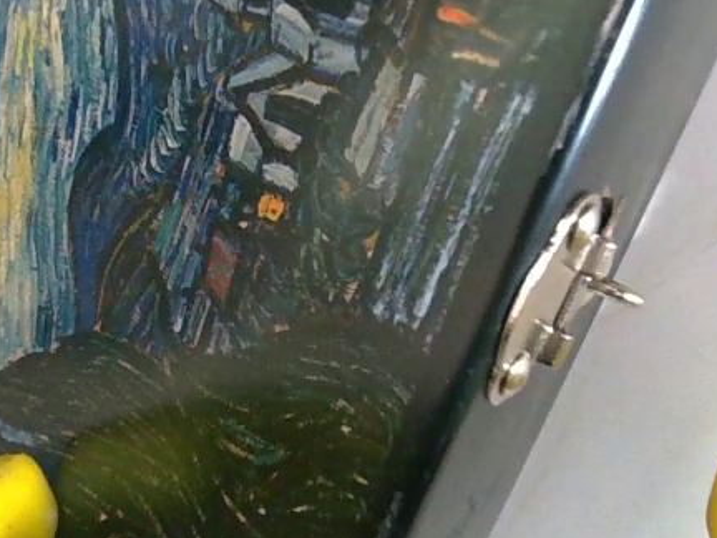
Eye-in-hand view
**Question:** Is my end effector aligned on the starry-night box near (168, 186) inside 2 cm?
(A) No
(B) Yes
**Answer:** A

**Question:** how far away is the starry-night box near (168, 186) from the camera in this shot
(A) 1.8 cm
(B) 0.8 cm
(C) 3.8 cm
(D) 8.1 cm
**Answer:** D

